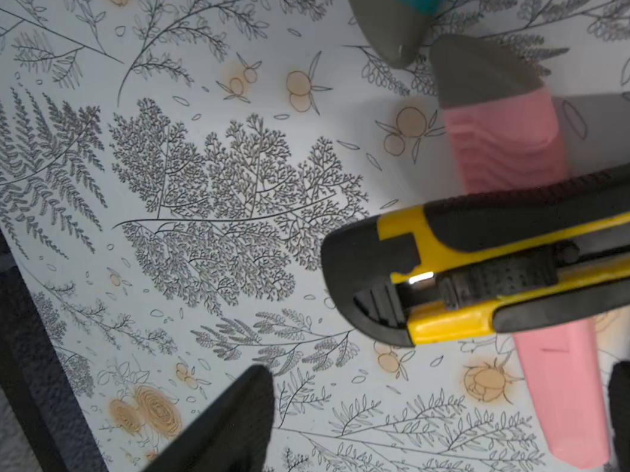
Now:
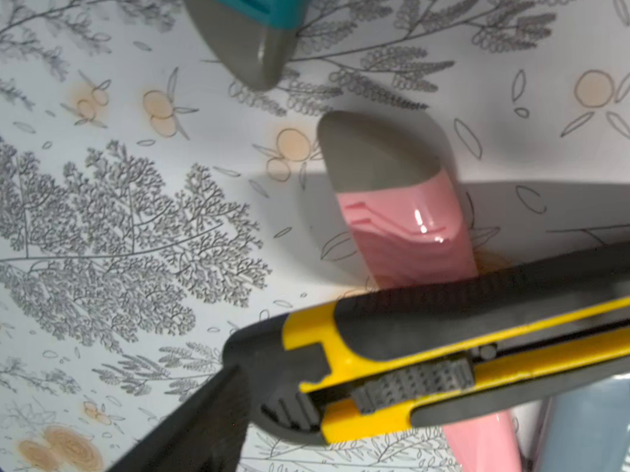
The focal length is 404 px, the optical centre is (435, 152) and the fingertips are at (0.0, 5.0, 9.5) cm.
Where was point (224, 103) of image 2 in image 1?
[356, 82]
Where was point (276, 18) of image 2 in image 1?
[421, 3]
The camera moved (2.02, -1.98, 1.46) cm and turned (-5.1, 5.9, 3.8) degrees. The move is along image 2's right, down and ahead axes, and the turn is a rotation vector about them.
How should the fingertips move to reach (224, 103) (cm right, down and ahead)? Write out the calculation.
Match in image 1: (356, 82)
Lens distortion: small
With the camera's turn undone = (356, 82) rotated by (5.1, -5.9, -3.8) degrees = (304, 49)
Disparity in x = 304 - 224 = 80 px
Pixels from centre = 304 - 435 = -131 px
Depth = (focal length × move right - pixels from centre × move ahead) / disparity = (404 × 2.02 - (-131) × 1.46) / 80 = (816.08 - (-191.26)) / 80 = 1007.34 / 80 = 12.6 cm
Right of the camera = (x - centre x) × depth / focal length = (224 - 435) × 12.6 / 404 = -6.6 cm
Down from the camera = (y - centre y) × depth / focal length = (103 - 152) × 12.6 / 404 = -1.5 cm
Offset = (right, down, depth) - fingertips = (-6.6, -1.5, 12.6) - (0.0, 5.0, 9.5) = (-6.6, -6.5, 3.1) cm
Would closing now pinch that exact spot? no
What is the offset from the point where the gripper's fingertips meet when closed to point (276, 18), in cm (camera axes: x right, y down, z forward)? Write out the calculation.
Match in image 1: (421, 3)
Lens distortion: small
With the camera's turn undone = (421, 3) rotated by (5.1, -5.9, -3.8) degrees = (366, -38)
Disparity in x = 366 - 276 = 90 px
Pixels from centre = 366 - 435 = -69 px
Depth = (focal length × move right - pixels from centre × move ahead) / disparity = (404 × 2.02 - (-69) × 1.46) / 90 = (816.08 - (-100.74)) / 90 = 916.82 / 90 = 10.2 cm
Right of the camera ≈ -4.0 cm
Down from the camera ≈ -3.2 cm
Offset = (right, down, depth) - fingertips = (-4.0, -3.2, 10.2) - (0.0, 5.0, 9.5) = (-4.0, -8.2, 0.7) cm
Would closing now pinch that exact spot? no
